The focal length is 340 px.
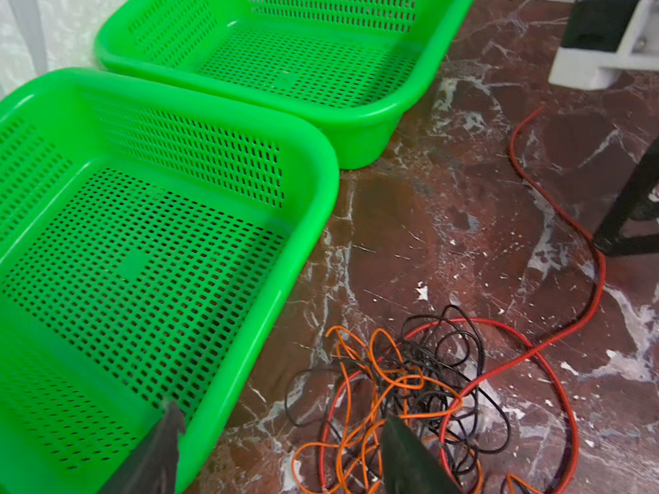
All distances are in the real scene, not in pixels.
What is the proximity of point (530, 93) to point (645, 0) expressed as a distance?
184mm

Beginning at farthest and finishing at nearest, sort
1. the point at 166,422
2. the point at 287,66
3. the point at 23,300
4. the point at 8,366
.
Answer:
the point at 287,66
the point at 23,300
the point at 8,366
the point at 166,422

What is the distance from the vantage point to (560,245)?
29.9 cm

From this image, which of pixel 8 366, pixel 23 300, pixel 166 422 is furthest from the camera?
pixel 23 300

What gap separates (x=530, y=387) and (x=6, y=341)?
40.6cm

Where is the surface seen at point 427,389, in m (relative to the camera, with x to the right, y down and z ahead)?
(0.064, 0.092, 0.248)

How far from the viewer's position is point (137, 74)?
0.31m

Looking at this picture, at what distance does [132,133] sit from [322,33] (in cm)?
28.1

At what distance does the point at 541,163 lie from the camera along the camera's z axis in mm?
338

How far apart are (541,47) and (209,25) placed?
16.55 inches

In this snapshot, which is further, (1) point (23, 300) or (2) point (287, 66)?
(2) point (287, 66)

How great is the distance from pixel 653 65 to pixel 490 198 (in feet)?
0.43

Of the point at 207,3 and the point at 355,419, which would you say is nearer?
the point at 355,419

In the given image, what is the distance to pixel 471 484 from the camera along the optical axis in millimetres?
228

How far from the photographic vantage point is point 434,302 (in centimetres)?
28.3

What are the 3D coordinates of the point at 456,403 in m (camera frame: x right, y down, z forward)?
(0.079, 0.093, 0.233)

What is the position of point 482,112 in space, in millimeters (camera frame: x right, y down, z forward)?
(152, -129, 374)

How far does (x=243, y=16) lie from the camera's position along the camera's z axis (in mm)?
488

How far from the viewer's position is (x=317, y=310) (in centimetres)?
28.5

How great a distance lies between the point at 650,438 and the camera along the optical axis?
23.6 centimetres

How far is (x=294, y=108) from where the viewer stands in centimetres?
25.8

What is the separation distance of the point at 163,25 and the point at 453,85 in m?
0.36

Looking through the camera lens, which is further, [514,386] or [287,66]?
[287,66]
